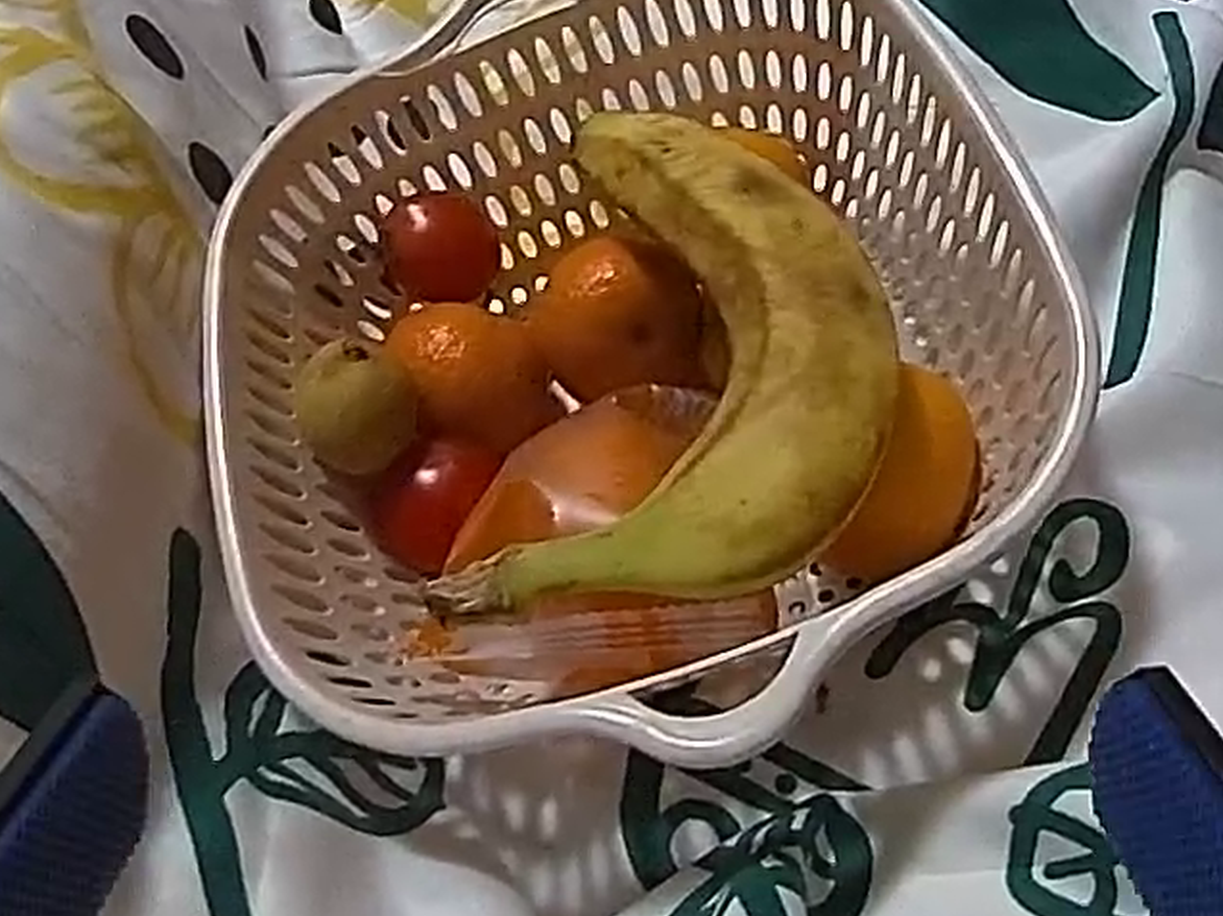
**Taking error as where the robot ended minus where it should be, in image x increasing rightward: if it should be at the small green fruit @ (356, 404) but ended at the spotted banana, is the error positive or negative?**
positive

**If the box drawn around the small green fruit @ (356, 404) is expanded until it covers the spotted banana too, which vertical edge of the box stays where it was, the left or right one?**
left

